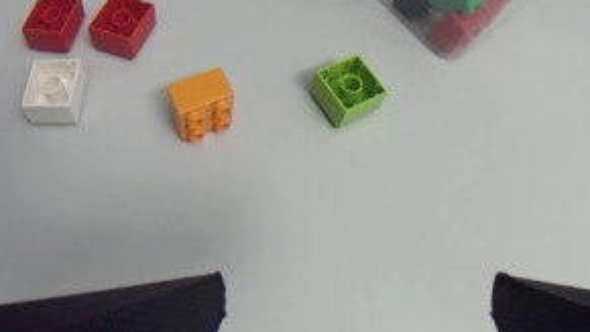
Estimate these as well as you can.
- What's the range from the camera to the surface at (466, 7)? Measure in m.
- ~0.266 m
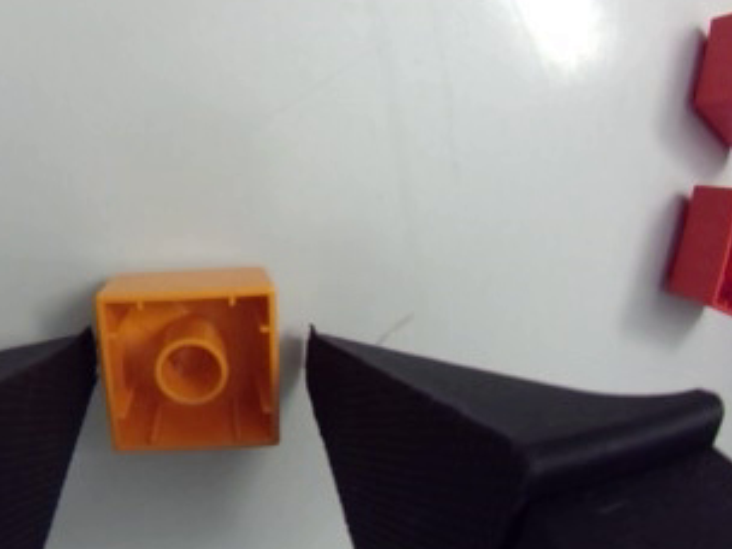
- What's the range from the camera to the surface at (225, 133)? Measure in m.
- ~0.108 m
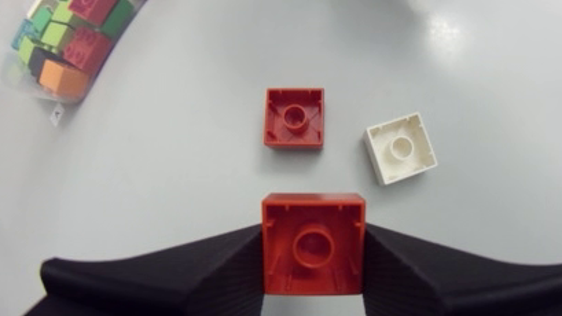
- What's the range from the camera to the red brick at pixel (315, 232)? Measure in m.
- ~0.102 m
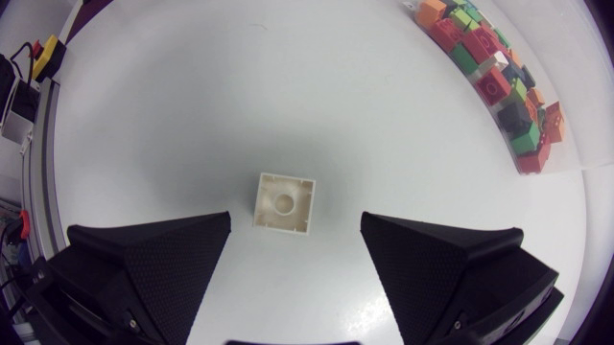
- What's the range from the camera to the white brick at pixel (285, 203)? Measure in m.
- ~0.123 m
